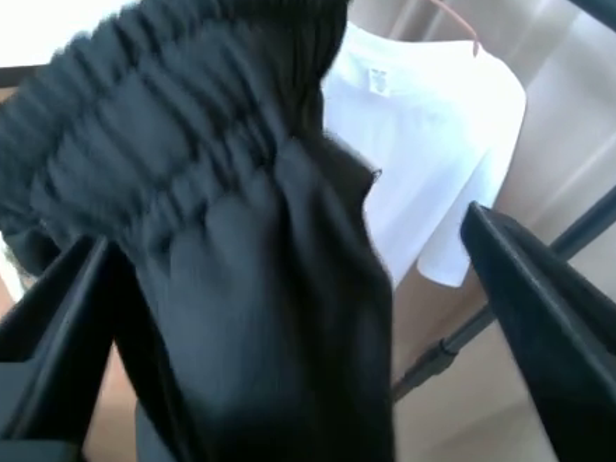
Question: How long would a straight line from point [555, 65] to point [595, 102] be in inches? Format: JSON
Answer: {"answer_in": 2.9}

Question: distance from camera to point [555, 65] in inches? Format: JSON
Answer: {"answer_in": 22.7}

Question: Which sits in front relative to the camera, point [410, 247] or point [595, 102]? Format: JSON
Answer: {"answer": "point [595, 102]"}

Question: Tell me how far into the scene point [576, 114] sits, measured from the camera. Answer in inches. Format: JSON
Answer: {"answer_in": 24.1}

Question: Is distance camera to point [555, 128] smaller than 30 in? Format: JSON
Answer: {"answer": true}

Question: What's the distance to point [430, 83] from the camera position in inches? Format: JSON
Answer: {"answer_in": 22.4}

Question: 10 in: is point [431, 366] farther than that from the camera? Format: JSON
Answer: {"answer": true}

